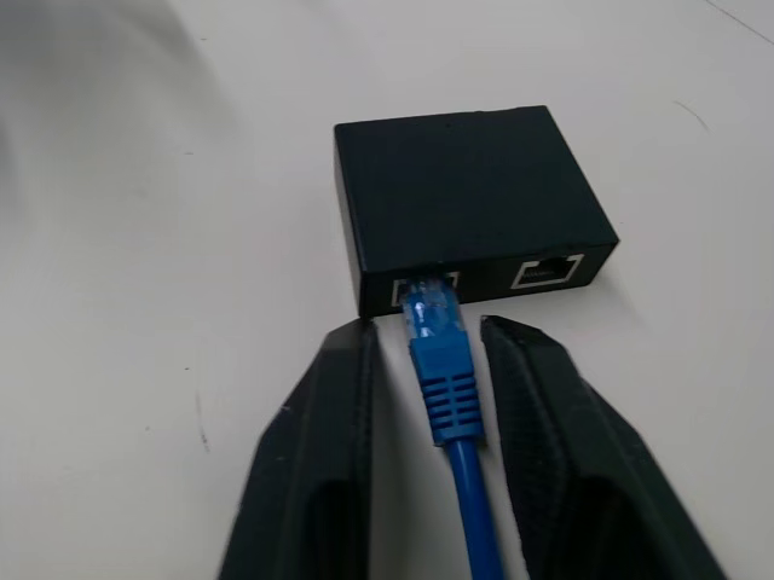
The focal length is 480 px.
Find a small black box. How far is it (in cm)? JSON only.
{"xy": [479, 199], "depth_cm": 10.5}
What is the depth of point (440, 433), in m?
0.09
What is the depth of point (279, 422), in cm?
6.7
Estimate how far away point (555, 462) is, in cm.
6.1
